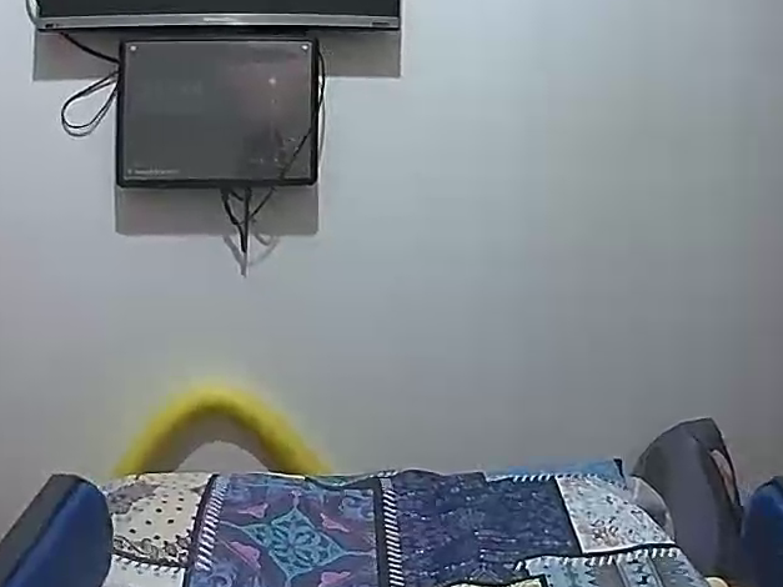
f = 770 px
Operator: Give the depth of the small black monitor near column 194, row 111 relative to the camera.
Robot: 140.6 centimetres
